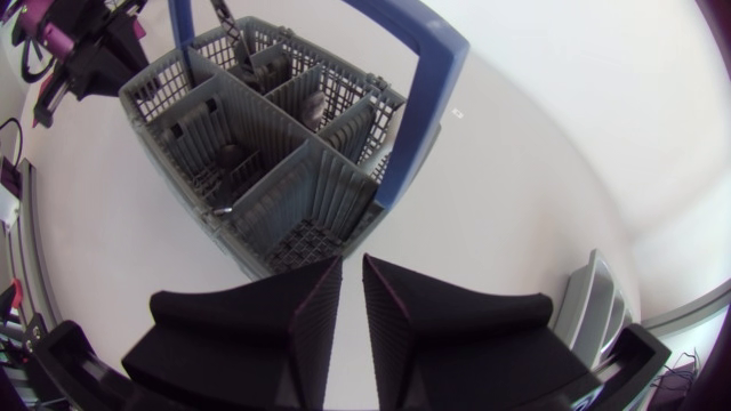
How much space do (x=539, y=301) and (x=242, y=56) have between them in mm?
249

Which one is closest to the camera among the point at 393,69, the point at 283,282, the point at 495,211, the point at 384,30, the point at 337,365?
the point at 283,282

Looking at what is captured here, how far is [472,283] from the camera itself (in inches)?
9.75

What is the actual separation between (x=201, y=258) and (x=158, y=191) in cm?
9.6

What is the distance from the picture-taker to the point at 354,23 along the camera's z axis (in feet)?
1.486

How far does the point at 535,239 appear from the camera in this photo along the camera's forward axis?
0.967 ft

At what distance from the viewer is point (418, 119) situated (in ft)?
0.383

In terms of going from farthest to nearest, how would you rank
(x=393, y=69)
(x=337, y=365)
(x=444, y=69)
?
1. (x=393, y=69)
2. (x=337, y=365)
3. (x=444, y=69)

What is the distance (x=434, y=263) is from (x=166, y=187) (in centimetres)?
29.6

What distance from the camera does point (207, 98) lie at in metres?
0.189

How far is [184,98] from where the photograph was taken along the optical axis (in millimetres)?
171

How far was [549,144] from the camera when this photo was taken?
41.4 cm

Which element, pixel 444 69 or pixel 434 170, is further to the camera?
pixel 434 170

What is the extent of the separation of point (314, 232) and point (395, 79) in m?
0.285

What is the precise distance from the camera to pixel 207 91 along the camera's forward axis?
18.6 centimetres

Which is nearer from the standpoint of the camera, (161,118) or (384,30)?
(161,118)

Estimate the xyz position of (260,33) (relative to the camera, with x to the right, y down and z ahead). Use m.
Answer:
(-0.096, -0.162, 0.216)

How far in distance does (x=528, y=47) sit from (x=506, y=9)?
3.84 inches

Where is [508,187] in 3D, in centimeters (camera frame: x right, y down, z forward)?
(21.9, -0.7, 32.5)

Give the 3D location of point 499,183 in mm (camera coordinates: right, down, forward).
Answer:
(203, -13, 324)

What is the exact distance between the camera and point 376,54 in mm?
406

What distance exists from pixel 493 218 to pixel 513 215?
0.040m
